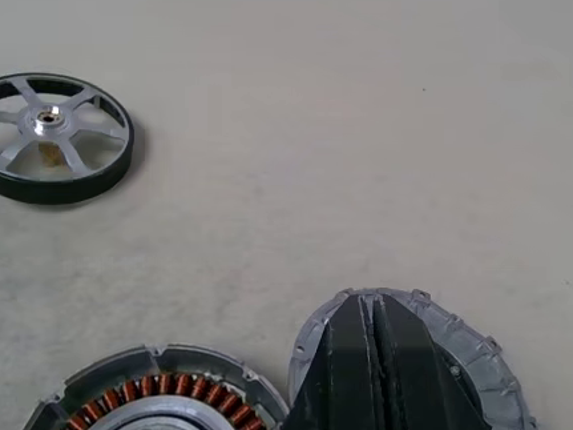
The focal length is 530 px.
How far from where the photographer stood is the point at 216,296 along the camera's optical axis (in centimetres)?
21.5

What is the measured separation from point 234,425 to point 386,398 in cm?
10.4

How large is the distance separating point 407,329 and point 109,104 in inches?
9.25

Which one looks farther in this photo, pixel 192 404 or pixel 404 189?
pixel 404 189

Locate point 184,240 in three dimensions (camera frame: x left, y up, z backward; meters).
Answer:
(0.045, -0.011, -0.237)

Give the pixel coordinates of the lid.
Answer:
(477, 376)

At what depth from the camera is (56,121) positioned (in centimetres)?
25.6

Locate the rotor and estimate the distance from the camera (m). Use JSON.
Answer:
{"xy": [48, 136], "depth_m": 0.252}

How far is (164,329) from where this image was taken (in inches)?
8.01

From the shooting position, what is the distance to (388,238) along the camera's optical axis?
236mm

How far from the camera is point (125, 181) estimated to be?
0.264 m

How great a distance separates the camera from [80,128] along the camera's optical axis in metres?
0.265

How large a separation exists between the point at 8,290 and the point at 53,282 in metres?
0.018

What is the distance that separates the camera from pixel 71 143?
9.99 inches

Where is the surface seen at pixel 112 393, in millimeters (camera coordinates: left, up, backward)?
(55, -57, -167)

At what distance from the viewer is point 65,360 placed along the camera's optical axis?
0.195m

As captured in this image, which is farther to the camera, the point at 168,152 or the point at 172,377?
the point at 168,152

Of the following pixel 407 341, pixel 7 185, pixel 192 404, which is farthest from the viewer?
pixel 7 185
